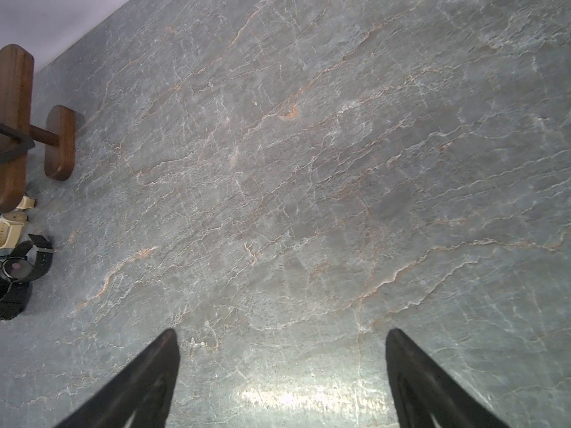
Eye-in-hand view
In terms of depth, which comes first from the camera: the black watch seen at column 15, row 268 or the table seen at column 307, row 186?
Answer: The table, by the look of it.
